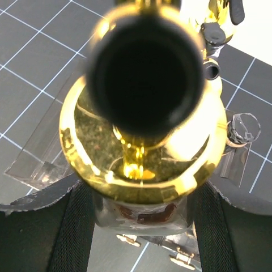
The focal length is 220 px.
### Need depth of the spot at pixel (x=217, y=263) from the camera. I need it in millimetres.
79

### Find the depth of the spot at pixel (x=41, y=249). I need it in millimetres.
64

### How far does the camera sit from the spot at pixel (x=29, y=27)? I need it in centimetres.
49.4

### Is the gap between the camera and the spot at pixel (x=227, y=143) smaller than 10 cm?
Nope

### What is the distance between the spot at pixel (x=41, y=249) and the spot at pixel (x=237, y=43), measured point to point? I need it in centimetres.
51.7

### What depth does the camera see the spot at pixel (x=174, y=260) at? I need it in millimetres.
296

